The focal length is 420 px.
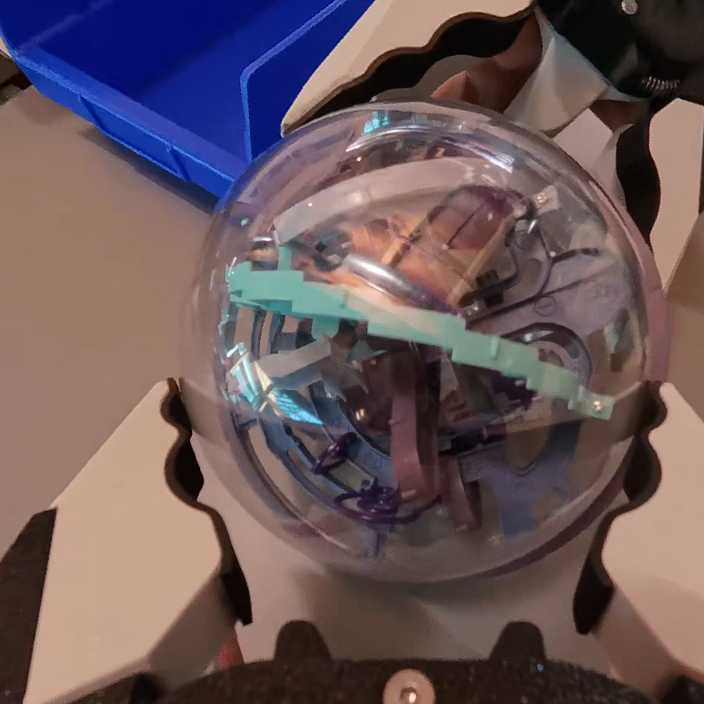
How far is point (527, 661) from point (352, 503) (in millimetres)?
66

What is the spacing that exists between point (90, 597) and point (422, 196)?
0.355 feet

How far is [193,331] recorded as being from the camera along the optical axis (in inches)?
4.94

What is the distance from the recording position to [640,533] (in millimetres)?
65

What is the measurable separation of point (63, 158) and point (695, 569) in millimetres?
431

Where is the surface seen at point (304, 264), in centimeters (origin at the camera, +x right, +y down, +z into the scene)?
(-1.1, -2.1, 11.4)

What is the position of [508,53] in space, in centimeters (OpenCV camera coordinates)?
(6.8, -12.4, 18.9)

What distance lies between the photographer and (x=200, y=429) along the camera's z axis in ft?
0.405

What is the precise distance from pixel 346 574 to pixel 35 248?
11.40 inches

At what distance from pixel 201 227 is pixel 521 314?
0.260 metres

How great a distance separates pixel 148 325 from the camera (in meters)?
0.280

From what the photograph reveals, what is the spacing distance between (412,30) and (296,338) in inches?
4.14

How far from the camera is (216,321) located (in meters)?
0.123

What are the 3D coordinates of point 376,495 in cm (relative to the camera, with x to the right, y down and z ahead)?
(0.7, 3.9, 10.9)

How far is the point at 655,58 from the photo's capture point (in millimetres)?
155

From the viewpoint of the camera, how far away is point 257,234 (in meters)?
0.124

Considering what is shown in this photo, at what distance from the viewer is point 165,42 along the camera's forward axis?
1.275 feet

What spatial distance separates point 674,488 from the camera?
0.073 meters
